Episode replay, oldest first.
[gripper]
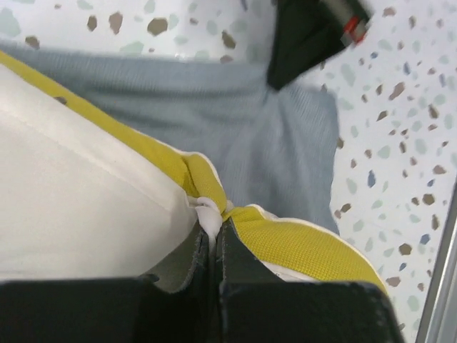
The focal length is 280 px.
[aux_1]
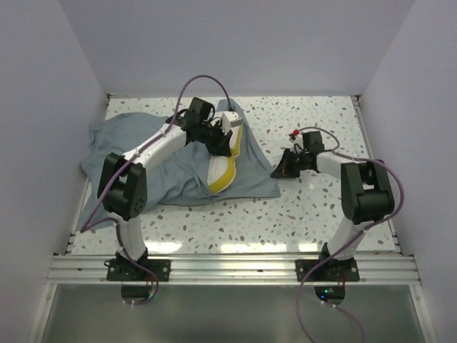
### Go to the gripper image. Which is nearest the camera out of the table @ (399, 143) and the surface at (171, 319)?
The surface at (171, 319)

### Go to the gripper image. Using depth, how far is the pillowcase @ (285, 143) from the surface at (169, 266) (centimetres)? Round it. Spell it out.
Twenty-two centimetres

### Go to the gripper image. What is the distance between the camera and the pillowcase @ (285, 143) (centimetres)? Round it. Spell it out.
Twenty-nine centimetres

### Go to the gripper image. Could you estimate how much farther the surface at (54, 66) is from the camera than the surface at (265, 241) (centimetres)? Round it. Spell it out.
Nine centimetres

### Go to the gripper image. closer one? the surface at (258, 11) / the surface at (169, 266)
The surface at (169, 266)

